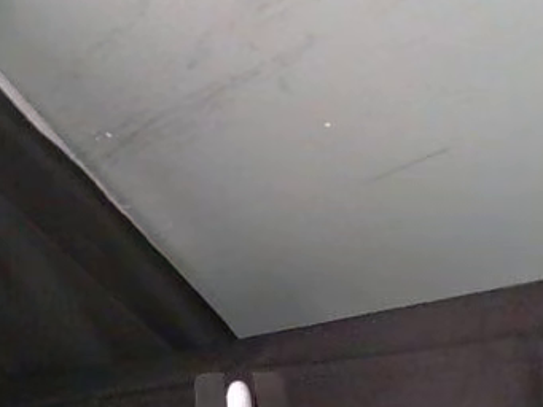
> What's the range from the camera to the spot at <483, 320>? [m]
0.399 meters.
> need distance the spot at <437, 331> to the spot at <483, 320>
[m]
0.030 meters.
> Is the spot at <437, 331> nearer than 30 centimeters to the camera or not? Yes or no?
No.
